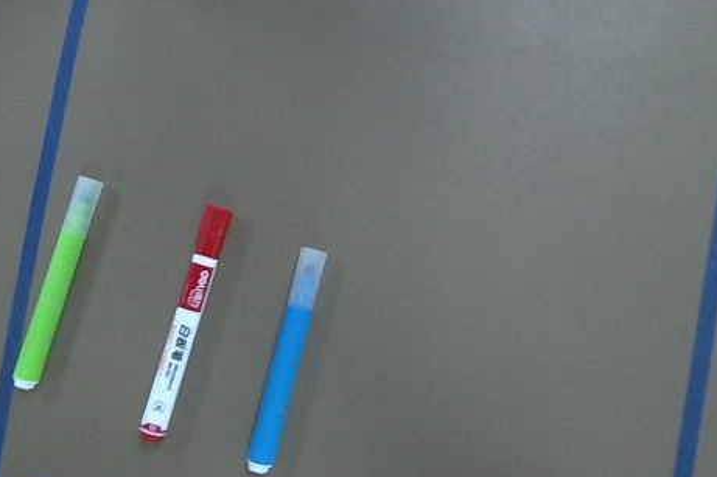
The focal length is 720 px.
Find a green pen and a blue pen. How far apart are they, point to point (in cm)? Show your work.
Green pen: pixel (30, 369), depth ≈ 42.5 cm
Blue pen: pixel (285, 364), depth ≈ 41.0 cm
Offset across the image ≈ 15.2 cm
Depth offset = 42.5 - 41.0 = 1.5 cm
Total distance = sqrt(offset across the image^2 + depth offset^2) = sqrt(15.2^2 + 1.5^2) = 15.3 cm
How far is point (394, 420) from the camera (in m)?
0.411
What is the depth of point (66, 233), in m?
0.430
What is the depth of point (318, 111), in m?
0.430
